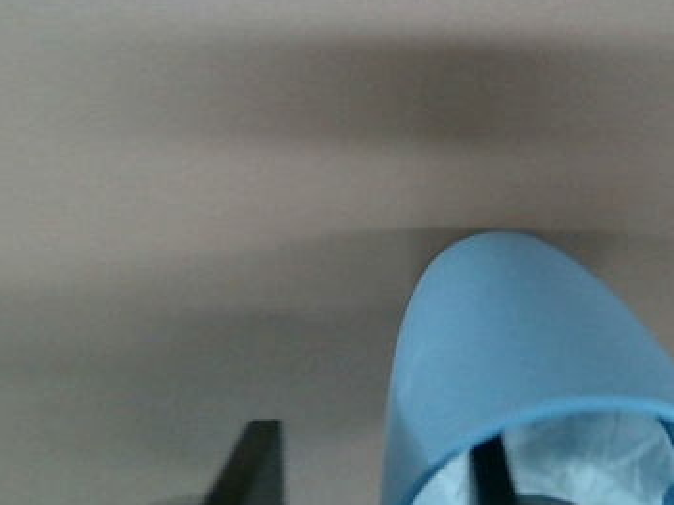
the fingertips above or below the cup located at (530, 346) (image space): below
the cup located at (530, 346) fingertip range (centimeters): 4
